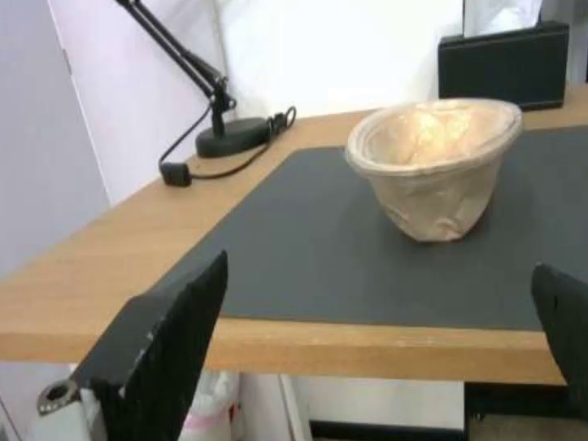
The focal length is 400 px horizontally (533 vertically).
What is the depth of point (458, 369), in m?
0.260
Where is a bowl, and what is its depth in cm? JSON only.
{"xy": [433, 168], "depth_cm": 27.0}
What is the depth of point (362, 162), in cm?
30.0
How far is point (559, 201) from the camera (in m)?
0.376
